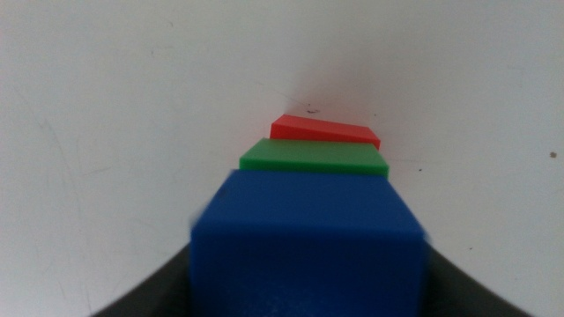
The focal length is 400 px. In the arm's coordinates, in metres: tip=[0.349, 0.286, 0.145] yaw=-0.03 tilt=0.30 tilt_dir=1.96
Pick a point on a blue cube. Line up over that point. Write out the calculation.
Blue cube: pixel (308, 245)
Where the gripper would land: (316, 200)
Gap right in the picture ≈ 0.004 m
Gap up in the picture ≈ 0.018 m (as if seen from straight overhead; perspective puts the point's pixel below the landing spot)
Picture right, in the arm's axes = (cos(yaw), sin(yaw)) = (cos(-0.03), sin(-0.03)) = (1.000, -0.030)
Picture up, in the arm's axes = (-sin(yaw), cos(yaw)) = (0.030, 1.000)
Move = gap right * picture right + gap up * picture up = 0.004 * (1.000, -0.030) + 0.018 * (0.030, 1.000) = (0.005, 0.018) m
New position = tip + move = (0.349, 0.286) + (0.005, 0.018) = (0.354, 0.304) m
Length of the move = sqrt(0.005^2 + 0.018^2) = 0.019 m
Lined up before the move (within 0.02 m)? 0.019 < 0.02, so yes
